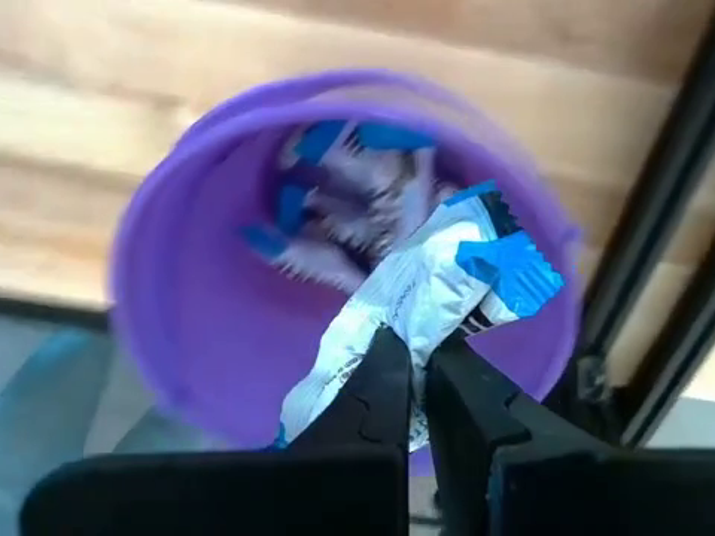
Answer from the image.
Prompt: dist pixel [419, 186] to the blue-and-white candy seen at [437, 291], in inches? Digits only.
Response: 5.0

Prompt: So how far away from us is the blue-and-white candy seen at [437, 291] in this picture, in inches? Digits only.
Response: 3.7

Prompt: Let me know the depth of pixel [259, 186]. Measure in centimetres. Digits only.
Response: 23.1

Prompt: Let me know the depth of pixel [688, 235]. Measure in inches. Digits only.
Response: 9.9

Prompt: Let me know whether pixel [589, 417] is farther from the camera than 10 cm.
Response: Yes

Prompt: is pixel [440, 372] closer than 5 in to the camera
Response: Yes

